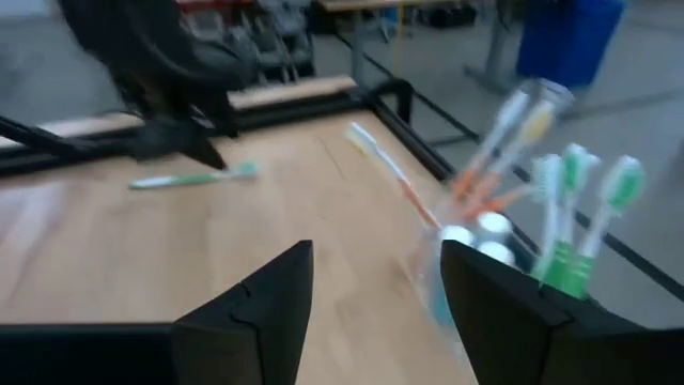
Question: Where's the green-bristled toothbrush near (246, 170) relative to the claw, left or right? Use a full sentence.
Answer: The green-bristled toothbrush near (246, 170) is positioned to the gripper's left.

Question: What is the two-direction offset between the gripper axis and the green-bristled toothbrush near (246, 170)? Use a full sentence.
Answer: It's 0.155 meters to the left and 0.090 meters down in the gripper's frame.

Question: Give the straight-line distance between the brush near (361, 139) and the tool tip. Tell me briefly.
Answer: Distance from the fingertips to the brush near (361, 139): 0.199 meters.

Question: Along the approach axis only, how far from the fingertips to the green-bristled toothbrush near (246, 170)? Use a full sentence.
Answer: Ignoring sideways offset, the green-bristled toothbrush near (246, 170) is ahead of the fingertips along the gripper's axis by 0.388 meters.

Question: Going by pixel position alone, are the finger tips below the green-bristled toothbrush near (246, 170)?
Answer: Yes.

